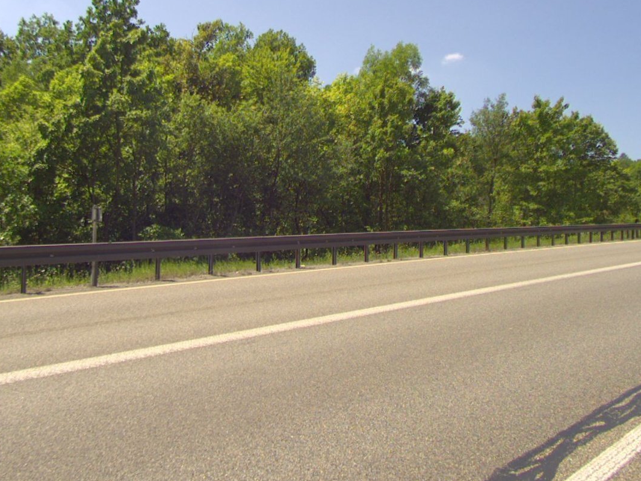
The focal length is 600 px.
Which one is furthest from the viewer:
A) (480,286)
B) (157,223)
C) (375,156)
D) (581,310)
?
(375,156)

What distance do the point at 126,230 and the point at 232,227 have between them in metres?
6.56

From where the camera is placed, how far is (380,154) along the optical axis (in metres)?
28.4

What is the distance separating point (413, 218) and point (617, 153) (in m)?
23.9

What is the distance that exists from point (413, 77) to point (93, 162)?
64.5ft

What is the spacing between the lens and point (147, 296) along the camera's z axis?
8.88 meters

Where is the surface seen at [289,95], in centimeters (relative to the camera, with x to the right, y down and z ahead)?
(-124, -543, 2311)

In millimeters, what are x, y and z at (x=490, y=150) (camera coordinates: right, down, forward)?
(11089, -5796, 41815)

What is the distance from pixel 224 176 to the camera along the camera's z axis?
72.8ft

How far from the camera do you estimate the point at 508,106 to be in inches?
1583

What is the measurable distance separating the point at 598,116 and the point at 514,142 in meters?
10.9

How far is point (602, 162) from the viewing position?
4644 cm

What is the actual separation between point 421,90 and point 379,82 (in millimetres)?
2348

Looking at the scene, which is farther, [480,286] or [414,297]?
[480,286]

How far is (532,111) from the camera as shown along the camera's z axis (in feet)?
151

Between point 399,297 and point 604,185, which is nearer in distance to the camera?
point 399,297

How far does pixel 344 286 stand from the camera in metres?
10.7

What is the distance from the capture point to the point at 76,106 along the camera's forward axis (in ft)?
53.0

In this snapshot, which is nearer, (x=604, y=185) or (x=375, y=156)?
(x=375, y=156)

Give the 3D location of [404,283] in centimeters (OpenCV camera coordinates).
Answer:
(146, 75, 1125)

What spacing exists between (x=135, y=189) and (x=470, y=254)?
37.2 ft

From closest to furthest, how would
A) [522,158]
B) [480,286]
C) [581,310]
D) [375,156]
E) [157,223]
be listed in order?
[581,310]
[480,286]
[157,223]
[375,156]
[522,158]

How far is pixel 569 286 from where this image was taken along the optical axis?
38.7ft
